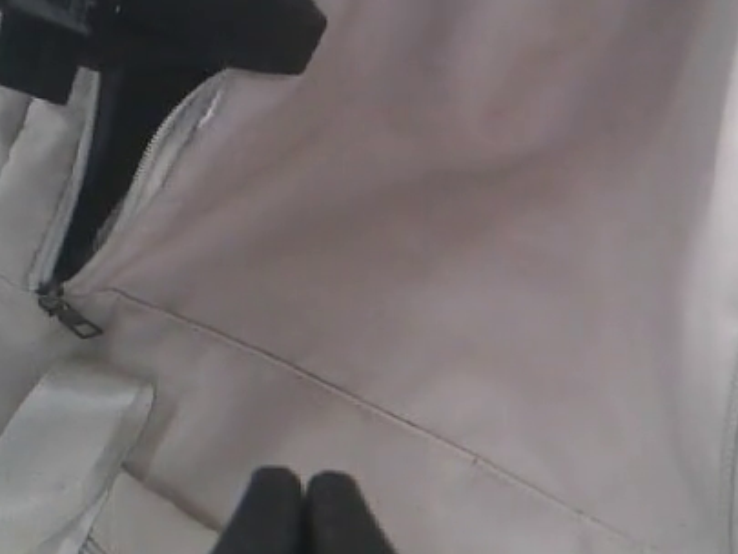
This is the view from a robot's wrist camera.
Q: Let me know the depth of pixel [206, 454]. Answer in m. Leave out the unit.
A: 0.350
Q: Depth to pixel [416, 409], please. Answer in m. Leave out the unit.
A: 0.329
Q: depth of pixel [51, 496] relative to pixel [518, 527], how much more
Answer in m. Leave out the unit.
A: 0.049
